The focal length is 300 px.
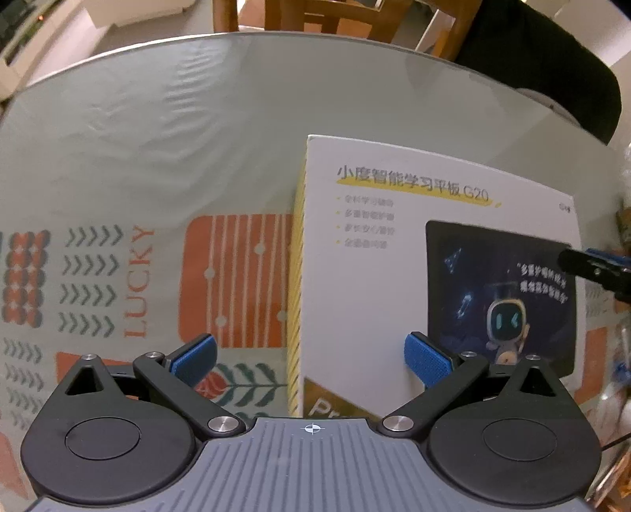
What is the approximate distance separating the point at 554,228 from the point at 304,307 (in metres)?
0.209

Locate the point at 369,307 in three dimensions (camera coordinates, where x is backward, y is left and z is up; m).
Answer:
(-0.149, -0.029, -0.019)

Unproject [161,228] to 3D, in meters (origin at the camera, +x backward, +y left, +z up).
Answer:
(-0.213, 0.121, 0.033)

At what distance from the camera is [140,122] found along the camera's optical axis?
225mm

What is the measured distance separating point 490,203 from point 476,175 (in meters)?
0.021

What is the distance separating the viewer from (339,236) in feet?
0.503

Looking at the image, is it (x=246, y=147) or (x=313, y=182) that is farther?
(x=246, y=147)

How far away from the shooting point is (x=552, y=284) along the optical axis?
0.169m

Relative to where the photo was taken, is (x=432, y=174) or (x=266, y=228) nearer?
(x=432, y=174)

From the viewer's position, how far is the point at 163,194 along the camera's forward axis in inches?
8.55

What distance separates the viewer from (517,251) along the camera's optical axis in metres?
0.168

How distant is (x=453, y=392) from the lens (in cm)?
7.2

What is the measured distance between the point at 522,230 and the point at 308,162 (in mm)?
157

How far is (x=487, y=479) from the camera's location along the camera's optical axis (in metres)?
0.038

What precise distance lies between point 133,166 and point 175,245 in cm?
9.2

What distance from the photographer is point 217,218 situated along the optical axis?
0.721 ft

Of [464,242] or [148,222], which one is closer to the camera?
[464,242]
